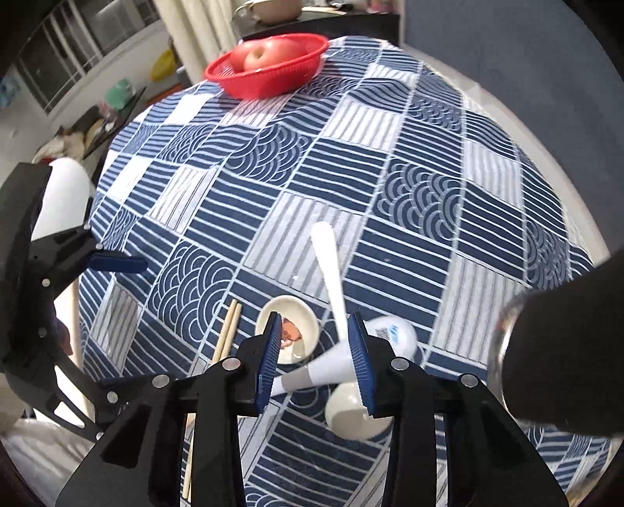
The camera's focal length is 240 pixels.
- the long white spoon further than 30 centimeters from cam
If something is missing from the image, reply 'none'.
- No.
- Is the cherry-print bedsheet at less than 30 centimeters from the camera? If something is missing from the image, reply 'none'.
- none
